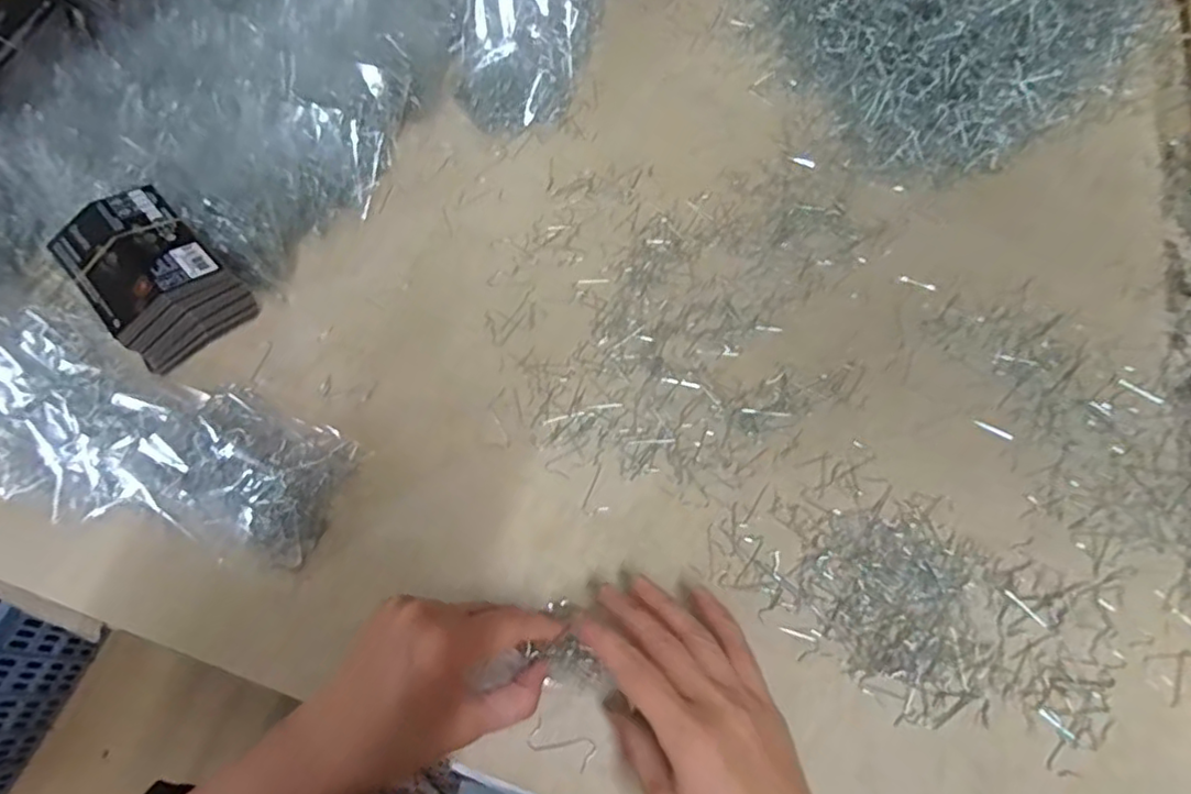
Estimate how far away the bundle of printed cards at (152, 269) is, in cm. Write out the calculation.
Edge pixels: (81, 208), (211, 342)
Physical size ≈ 12.6 cm
Size in the image = sqrt((211 - 81)^2 + (342 - 208)^2) = 187 px
Focal length ≈ 670 px
Depth = focal length * physical size / size in the image = 670 * 12.6 / 187 = 45.1 cm
